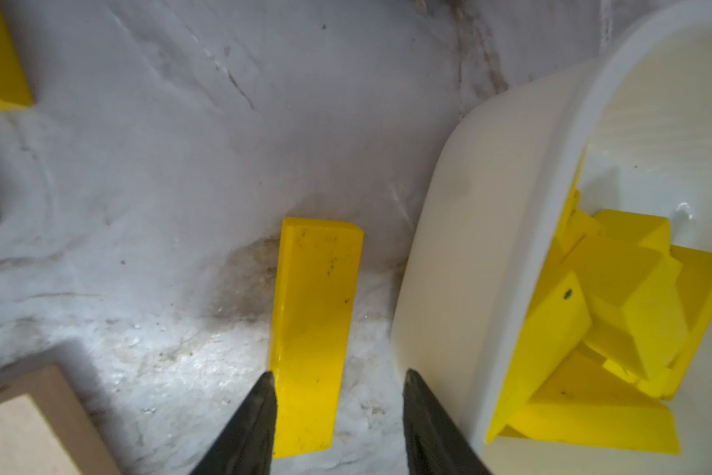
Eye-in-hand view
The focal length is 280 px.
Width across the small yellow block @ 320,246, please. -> The physical width of the small yellow block @ 320,246 comes out to 2.9 cm.
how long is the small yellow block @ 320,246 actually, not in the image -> In the real world, the longest dimension of the small yellow block @ 320,246 is about 9.0 cm.
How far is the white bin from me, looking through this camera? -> The white bin sits 15.9 cm from the camera.
